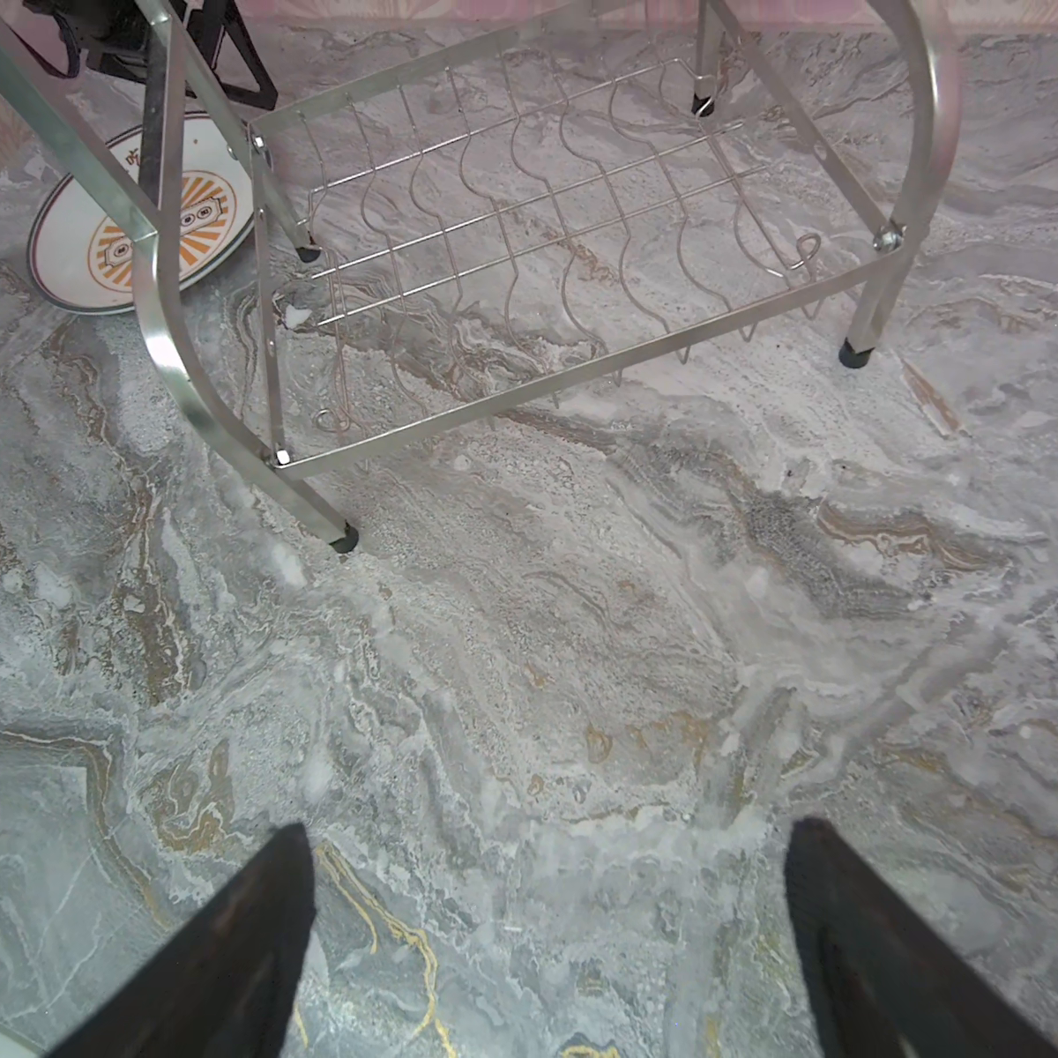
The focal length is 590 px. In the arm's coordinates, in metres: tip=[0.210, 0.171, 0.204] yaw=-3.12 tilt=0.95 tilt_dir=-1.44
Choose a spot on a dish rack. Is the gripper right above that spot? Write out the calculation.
Dish rack: at (539, 200)
Spot straight below the gripper: (611, 850)
Offset right in the picture ≈ -0.034 m
Offset up in the picture ≈ 0.392 m
Picture right, in the arm's axes = (cos(yaw), sin(yaw)) = (cos(-3.12), sin(-3.12)) = (-1.000, -0.022)
Picture up, in the arm's axes = (-sin(yaw), cos(yaw)) = (0.022, -1.000)
Move = offset right × picture right + offset up × picture up = -0.034 × (-1.000, -0.022) + 0.392 × (0.022, -1.000) = (0.043, -0.391) m
New position = tip + move = (0.210, 0.171) + (0.043, -0.391) = (0.253, -0.220) m
Distance to move = √(0.043² + (-0.391)²) = 0.393 m
Lined up (within 0.02 m)? 0.393 ≥ 0.02, so no
